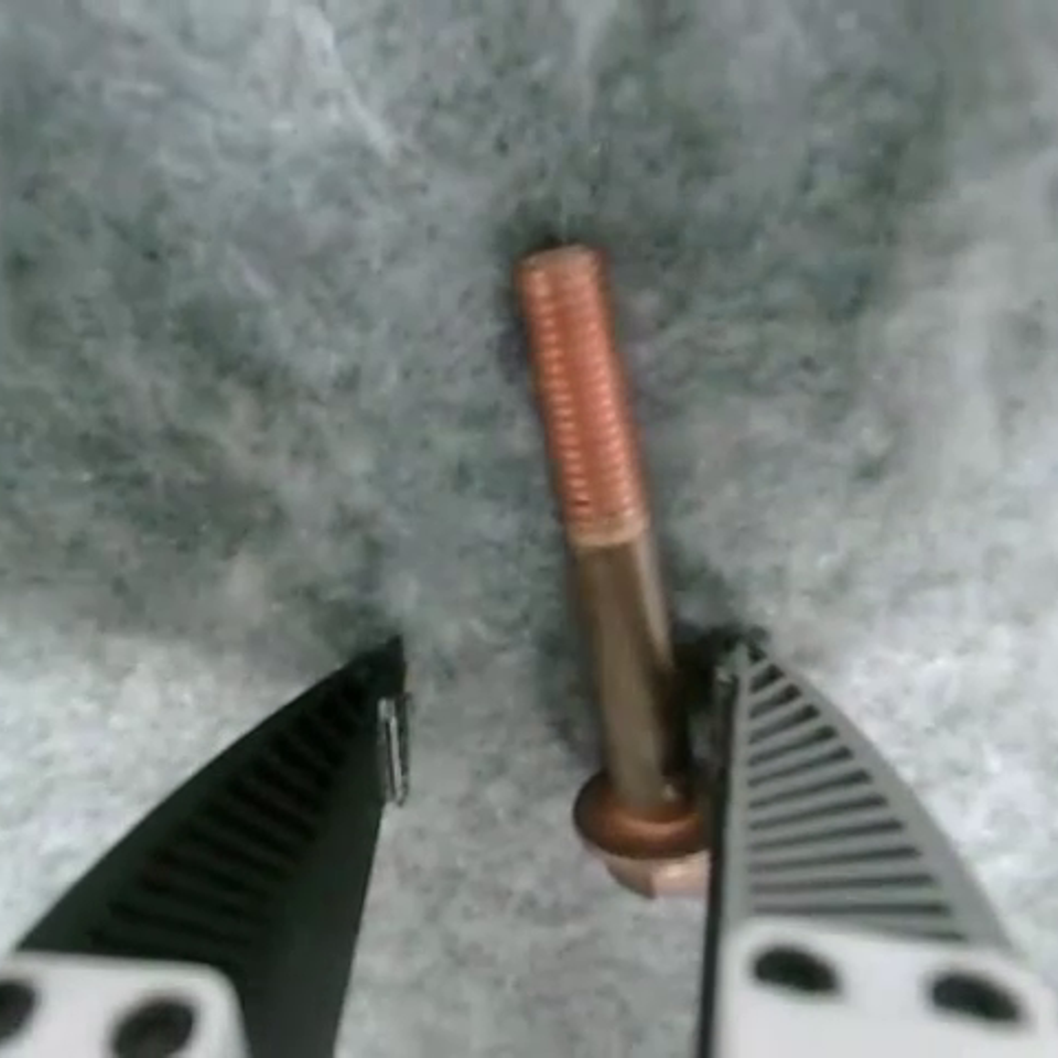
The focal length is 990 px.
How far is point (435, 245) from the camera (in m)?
0.097
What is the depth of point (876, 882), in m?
0.077
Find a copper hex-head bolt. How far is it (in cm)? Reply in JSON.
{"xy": [635, 814], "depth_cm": 11.1}
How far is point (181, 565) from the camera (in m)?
0.111
